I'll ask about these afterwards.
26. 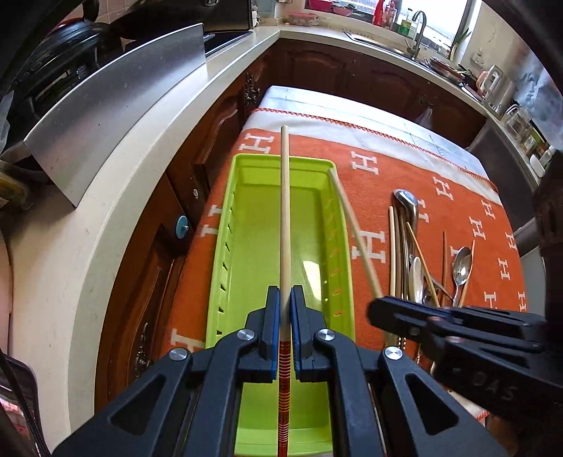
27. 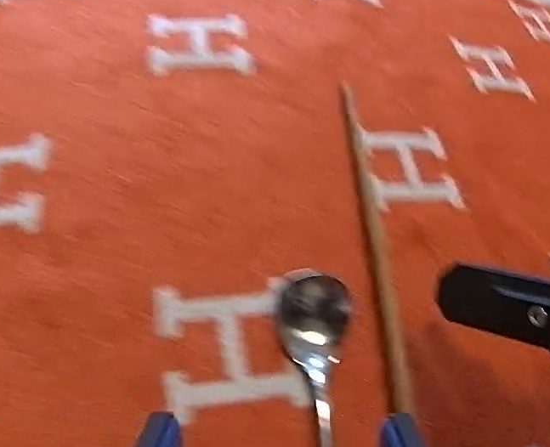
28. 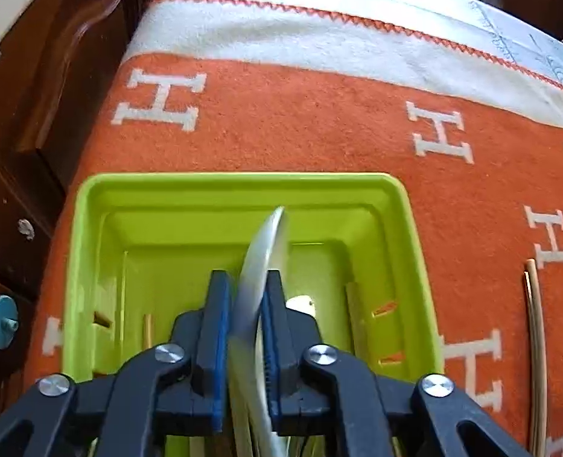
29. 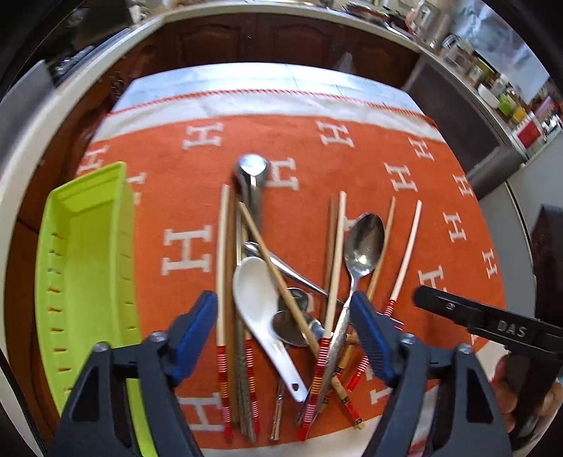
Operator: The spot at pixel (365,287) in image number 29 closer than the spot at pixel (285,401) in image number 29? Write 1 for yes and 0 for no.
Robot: 0
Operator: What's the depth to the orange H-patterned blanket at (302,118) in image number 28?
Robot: 20.2 centimetres
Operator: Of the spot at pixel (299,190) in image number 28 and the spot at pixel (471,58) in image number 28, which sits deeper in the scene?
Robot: the spot at pixel (471,58) in image number 28
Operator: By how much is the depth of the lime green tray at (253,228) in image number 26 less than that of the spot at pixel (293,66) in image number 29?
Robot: 11.1 centimetres
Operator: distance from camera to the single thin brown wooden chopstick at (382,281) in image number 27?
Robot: 18.9 centimetres
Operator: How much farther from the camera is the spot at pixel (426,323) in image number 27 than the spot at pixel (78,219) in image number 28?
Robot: 7.9 centimetres
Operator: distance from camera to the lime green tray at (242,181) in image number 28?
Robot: 12.6 centimetres
